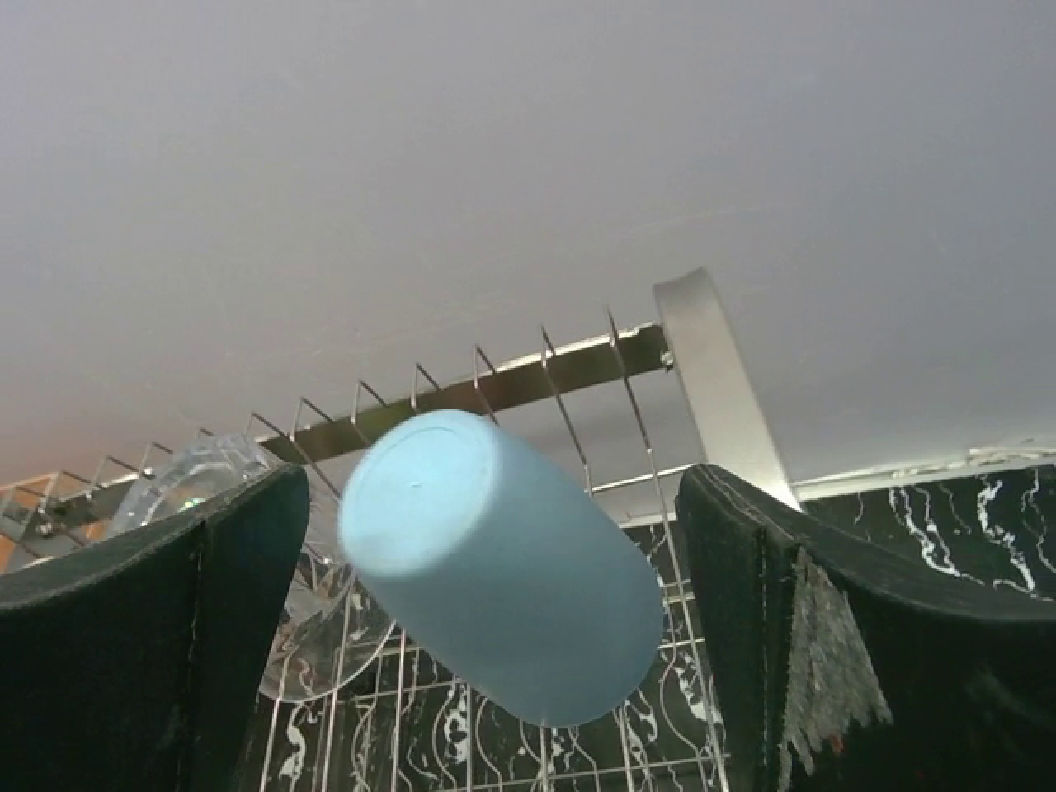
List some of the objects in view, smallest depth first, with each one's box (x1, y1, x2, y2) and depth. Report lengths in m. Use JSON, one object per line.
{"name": "clear glass", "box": [107, 436, 393, 701], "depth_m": 0.256}
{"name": "metal dish rack", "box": [0, 271, 795, 792], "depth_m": 0.594}

